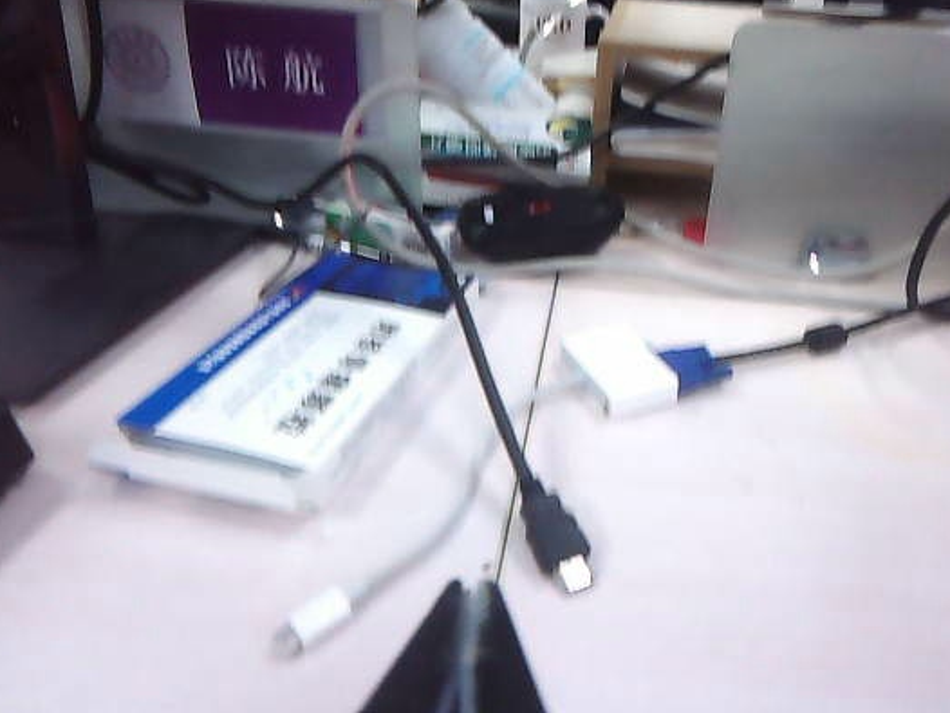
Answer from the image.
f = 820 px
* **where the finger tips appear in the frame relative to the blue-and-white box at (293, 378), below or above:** below
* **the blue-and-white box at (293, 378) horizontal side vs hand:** left
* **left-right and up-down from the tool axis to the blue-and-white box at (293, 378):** left by 11.6 centimeters, down by 14.9 centimeters
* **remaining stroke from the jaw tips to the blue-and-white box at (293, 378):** 25.3 centimeters
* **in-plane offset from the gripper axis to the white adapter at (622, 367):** right by 4.3 centimeters, down by 16.3 centimeters
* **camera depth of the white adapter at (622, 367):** 42.1 centimeters
